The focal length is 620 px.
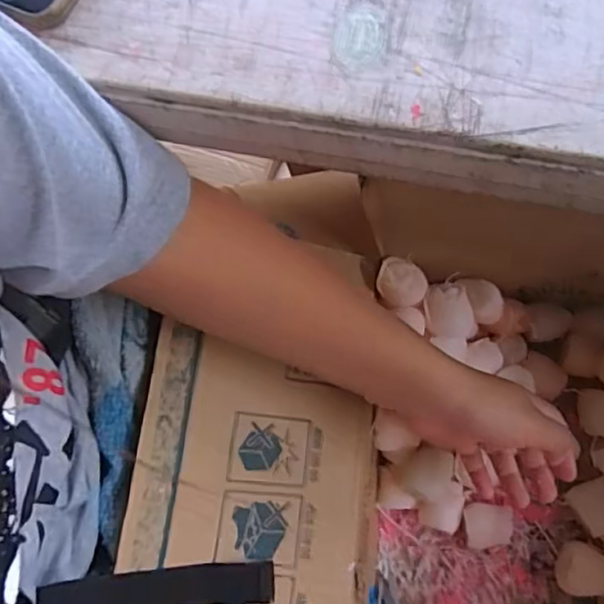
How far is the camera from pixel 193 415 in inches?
16.82

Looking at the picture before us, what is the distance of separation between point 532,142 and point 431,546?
14.66 inches

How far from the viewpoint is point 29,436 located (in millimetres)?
375

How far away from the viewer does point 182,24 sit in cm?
31.5

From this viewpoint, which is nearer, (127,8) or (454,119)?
(454,119)

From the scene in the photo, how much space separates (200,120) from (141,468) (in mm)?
221

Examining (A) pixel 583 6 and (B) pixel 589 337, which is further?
(B) pixel 589 337

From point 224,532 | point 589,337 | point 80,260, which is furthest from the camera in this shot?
point 589,337

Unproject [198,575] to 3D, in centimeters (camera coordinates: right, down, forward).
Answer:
(-6.2, 17.1, 40.7)

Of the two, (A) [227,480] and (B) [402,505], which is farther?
(B) [402,505]

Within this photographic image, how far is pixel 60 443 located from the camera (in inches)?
15.09

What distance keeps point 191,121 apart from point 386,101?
0.102 m

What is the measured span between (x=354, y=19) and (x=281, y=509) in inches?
12.27

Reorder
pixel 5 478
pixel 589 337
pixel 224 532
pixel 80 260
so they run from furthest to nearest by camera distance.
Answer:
pixel 589 337
pixel 224 532
pixel 80 260
pixel 5 478

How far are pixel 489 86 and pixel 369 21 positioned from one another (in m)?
0.069

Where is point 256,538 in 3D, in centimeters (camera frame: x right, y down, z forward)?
(-2.7, 15.5, 42.2)

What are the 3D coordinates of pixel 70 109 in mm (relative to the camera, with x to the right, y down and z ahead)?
(-105, -90, 297)

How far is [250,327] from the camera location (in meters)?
0.377

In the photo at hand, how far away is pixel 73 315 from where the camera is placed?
16.83 inches

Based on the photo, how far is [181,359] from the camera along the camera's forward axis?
0.428 meters

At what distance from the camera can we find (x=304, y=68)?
0.298 m

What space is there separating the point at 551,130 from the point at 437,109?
54 mm

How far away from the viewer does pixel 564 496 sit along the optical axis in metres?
0.498
